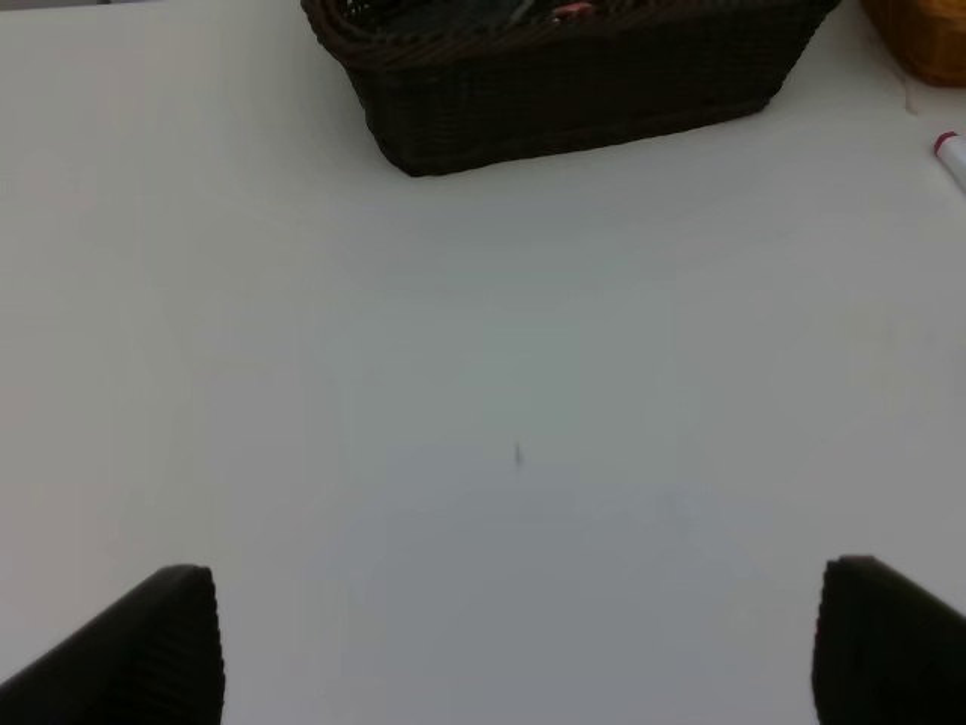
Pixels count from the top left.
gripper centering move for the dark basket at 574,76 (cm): right: 4.1 / up: 2.9
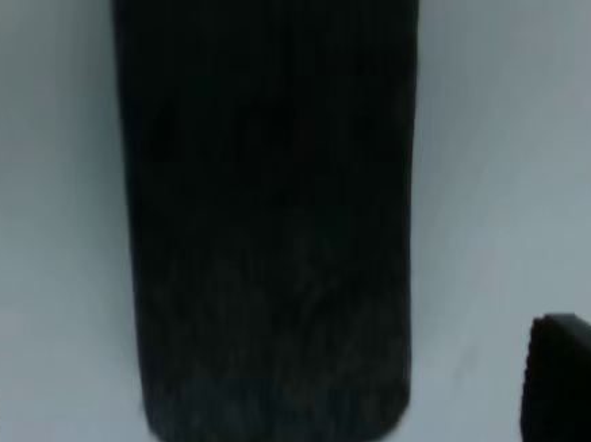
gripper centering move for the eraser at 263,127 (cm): right: 0.2 / up: 2.3
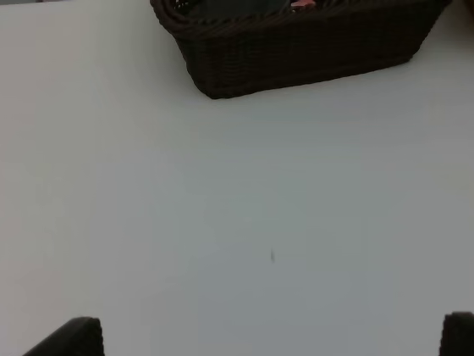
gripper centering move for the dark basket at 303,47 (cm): right: 4.2 / up: 2.5
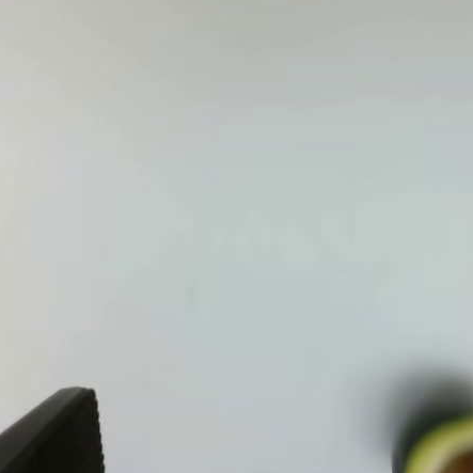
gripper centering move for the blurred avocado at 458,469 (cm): right: 7.3 / down: 13.3
